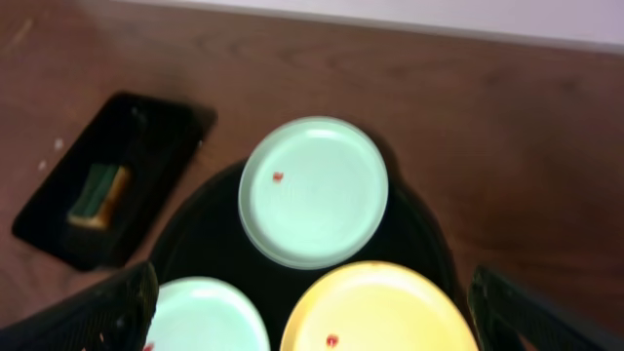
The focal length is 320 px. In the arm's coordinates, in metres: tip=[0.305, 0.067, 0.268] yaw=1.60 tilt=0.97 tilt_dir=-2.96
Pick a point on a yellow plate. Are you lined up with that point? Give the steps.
Yellow plate: at (373, 307)
Going straight down, the gripper lands at: (365, 337)
Offset right in the image ≈ 0.011 m
Offset up in the image ≈ 0.028 m
Image right, in the arm's axes = (cos(yaw), sin(yaw)) = (cos(1.60), sin(1.60)) = (-0.029, 1.000)
Image up, in the arm's axes = (-sin(yaw), cos(yaw)) = (-1.000, -0.029)
Move = offset right × image right + offset up × image up = 0.011 × (-0.029, 1.000) + 0.028 × (-1.000, -0.029) = (-0.028, 0.010) m
New position = tip + move = (0.305, 0.067) + (-0.028, 0.010) = (0.277, 0.077) m
Distance to move = √((-0.028)² + 0.010²) = 0.030 m
Lined up (within 0.02 m)? 0.030 ≥ 0.02, so no
